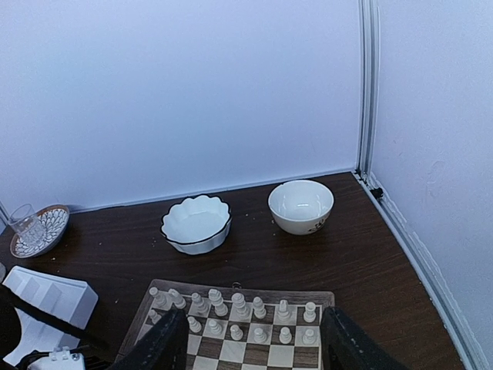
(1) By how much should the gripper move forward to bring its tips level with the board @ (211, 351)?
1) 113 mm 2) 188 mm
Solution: 1
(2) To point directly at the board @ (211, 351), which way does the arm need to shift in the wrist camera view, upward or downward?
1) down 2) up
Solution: 1
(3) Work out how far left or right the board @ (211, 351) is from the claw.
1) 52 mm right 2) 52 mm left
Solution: 2
